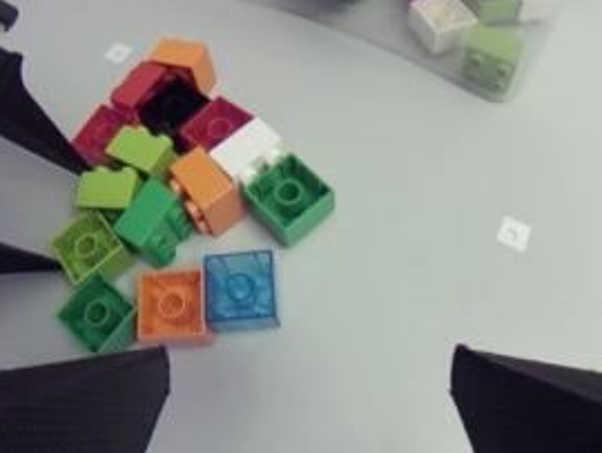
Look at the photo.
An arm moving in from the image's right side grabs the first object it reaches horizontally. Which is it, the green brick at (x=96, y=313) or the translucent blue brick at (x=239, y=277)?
The translucent blue brick.
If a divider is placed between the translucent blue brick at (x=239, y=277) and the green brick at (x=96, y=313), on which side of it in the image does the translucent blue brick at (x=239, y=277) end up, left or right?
Right.
